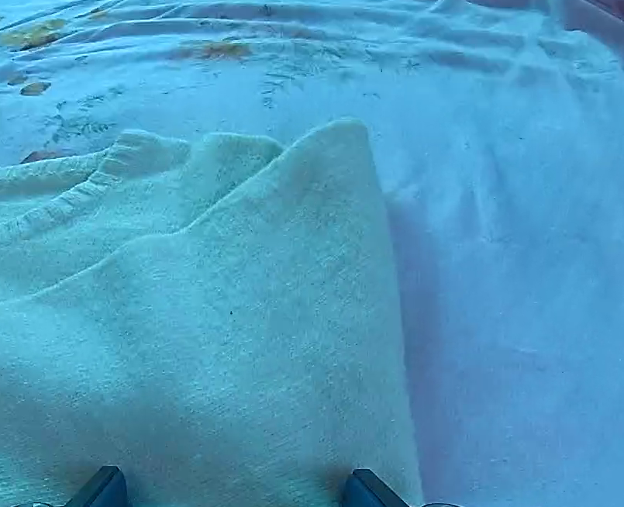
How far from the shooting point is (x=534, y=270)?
229mm

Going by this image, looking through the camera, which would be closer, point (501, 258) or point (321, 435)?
point (321, 435)

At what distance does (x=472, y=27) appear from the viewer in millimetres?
472

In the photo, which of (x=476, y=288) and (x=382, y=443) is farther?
(x=476, y=288)

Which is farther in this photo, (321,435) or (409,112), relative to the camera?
(409,112)

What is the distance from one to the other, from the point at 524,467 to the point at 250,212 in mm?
135

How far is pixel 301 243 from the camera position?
0.679 feet

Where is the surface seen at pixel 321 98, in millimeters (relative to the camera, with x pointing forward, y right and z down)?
(327, 7, -89)

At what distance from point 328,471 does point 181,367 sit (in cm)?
5.4

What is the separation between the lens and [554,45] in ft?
1.514

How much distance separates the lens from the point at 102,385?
162mm

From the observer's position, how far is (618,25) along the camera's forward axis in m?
0.499

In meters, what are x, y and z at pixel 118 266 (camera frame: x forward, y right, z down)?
(0.214, -0.073, 0.004)

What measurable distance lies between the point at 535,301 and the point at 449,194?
6.9cm

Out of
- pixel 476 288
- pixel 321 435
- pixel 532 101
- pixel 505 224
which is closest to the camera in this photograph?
pixel 321 435

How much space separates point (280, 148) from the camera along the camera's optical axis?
0.272 metres

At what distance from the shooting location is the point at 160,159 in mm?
269

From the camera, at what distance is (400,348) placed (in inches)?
7.04

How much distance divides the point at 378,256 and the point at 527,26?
416mm

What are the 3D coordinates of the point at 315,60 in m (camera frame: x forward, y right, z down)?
(0.379, 0.005, -0.131)

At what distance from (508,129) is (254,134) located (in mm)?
148

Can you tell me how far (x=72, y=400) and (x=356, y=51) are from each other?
32.0 centimetres

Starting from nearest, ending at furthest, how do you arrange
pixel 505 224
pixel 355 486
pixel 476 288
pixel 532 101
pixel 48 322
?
1. pixel 355 486
2. pixel 48 322
3. pixel 476 288
4. pixel 505 224
5. pixel 532 101
